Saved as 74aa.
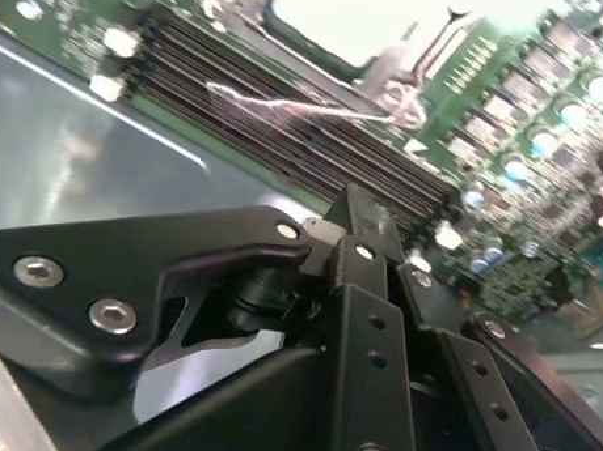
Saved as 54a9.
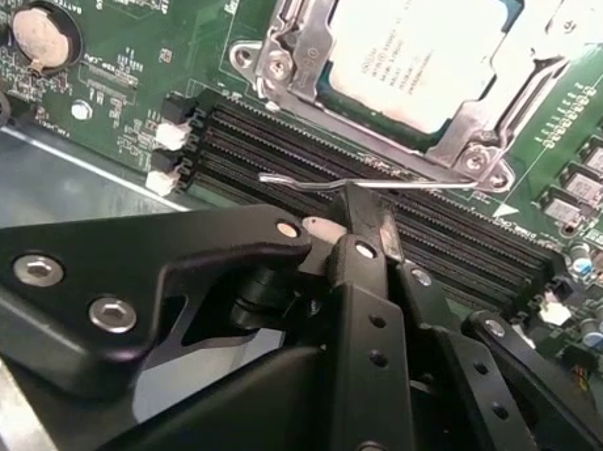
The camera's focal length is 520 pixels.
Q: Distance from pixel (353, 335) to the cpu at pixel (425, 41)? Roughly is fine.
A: about 0.10 meters
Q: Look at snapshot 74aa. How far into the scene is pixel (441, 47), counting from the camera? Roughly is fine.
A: about 0.18 meters
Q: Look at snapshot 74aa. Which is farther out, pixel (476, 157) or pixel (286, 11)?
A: pixel (476, 157)
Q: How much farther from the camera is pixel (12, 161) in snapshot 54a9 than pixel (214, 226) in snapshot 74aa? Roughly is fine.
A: 0.09 meters
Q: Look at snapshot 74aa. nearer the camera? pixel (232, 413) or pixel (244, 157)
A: pixel (232, 413)
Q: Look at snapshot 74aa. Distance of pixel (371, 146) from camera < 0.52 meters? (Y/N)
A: Y
